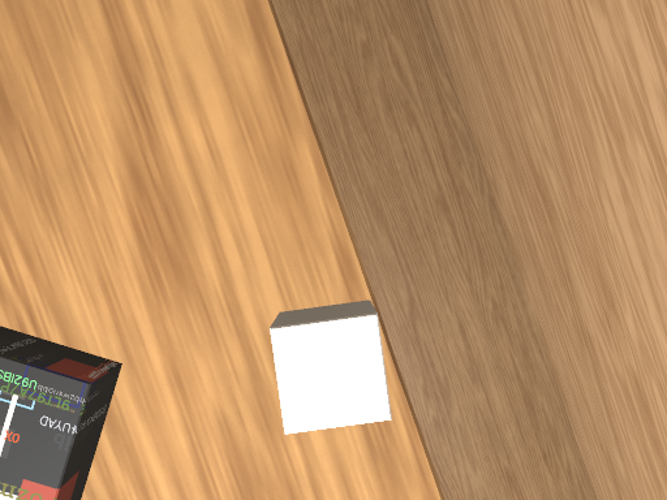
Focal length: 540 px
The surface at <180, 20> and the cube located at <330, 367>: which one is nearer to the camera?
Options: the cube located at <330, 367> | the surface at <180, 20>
the cube located at <330, 367>
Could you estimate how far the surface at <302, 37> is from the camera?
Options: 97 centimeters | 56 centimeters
97 centimeters
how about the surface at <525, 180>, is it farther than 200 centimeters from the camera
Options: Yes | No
No
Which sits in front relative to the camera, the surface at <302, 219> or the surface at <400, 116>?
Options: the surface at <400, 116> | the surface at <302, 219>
the surface at <302, 219>
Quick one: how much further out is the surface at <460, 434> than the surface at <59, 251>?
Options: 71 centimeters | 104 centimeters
71 centimeters
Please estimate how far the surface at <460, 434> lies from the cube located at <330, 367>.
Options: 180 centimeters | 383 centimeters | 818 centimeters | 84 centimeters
84 centimeters
